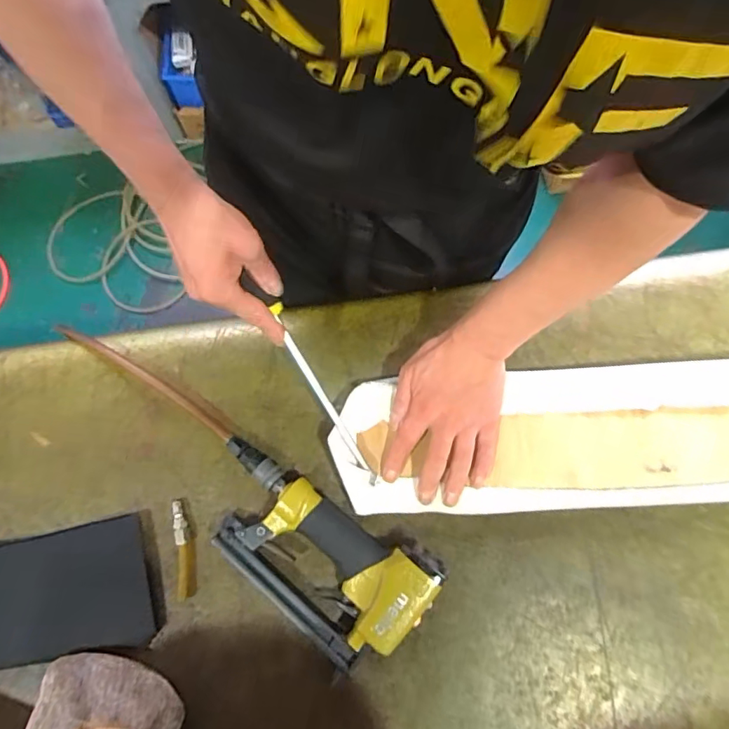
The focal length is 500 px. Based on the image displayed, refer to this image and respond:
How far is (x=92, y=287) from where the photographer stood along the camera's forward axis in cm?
138.2

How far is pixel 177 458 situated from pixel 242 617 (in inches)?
6.73

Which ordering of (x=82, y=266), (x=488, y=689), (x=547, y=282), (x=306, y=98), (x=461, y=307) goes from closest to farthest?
1. (x=306, y=98)
2. (x=547, y=282)
3. (x=488, y=689)
4. (x=461, y=307)
5. (x=82, y=266)

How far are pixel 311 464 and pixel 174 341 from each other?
8.30 inches

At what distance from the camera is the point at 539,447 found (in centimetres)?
49.7

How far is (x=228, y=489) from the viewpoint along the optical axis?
0.525 meters

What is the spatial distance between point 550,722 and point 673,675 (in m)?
0.121

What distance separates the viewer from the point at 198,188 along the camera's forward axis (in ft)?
1.303

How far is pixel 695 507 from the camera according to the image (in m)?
0.511

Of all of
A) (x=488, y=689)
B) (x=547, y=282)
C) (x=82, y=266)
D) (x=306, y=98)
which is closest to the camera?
(x=306, y=98)

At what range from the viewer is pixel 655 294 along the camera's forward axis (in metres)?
0.561

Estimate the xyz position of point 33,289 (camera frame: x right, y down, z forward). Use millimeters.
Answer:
(-910, -205, 1385)

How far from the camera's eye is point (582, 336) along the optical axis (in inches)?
21.59

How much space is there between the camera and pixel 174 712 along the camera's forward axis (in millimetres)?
438

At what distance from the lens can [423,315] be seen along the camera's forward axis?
0.563 m

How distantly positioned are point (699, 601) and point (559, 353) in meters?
0.271

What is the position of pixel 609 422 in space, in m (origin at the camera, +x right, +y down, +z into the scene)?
(0.242, 0.057, 0.498)

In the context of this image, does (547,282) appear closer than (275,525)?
Yes

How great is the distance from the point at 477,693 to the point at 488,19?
51.9 cm

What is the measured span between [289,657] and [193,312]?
3.393 feet

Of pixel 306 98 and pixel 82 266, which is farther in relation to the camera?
pixel 82 266

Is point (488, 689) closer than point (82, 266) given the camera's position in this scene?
Yes

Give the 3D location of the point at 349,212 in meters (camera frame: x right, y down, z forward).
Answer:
(-0.013, -0.128, 0.425)
